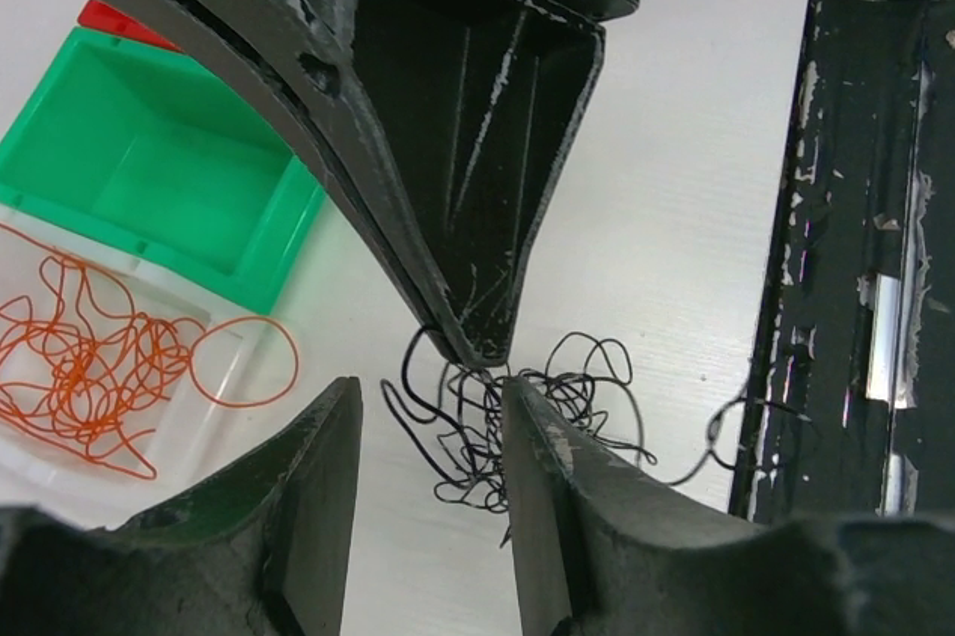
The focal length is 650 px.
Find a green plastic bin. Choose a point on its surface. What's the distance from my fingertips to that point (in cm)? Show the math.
Where the fingertips would meet: pixel (429, 390), depth ≈ 14.9 cm
Green plastic bin: pixel (137, 159), depth ≈ 45.5 cm
Ahead = object depth − fingertip depth = 45.5 − 14.9 = 30.6 cm
Right of the fingertips ≈ -20.9 cm
Down from the fingertips ≈ -12.4 cm
Straight-line distance = √(ahead² + right² + down²) = √(30.6² + (-20.9)² + (-12.4)²) = 39.1 cm
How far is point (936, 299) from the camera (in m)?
0.341
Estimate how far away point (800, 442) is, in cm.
33.3
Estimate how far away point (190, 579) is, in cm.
4.8
